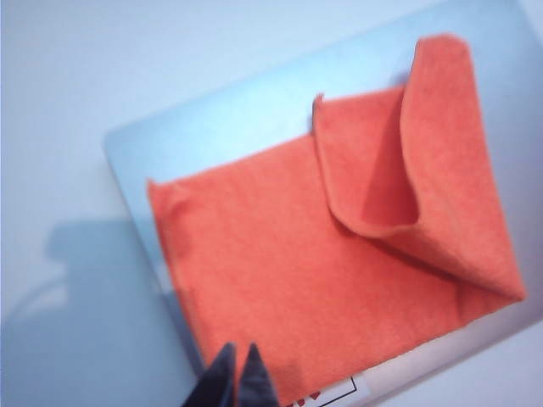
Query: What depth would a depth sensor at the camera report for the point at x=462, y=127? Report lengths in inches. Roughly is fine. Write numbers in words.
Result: ten inches
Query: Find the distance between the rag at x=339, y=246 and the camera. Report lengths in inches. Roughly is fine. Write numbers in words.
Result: ten inches
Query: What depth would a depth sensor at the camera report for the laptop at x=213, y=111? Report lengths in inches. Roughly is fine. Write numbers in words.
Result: eleven inches
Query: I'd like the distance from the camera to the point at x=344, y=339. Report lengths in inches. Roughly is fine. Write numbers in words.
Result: nine inches
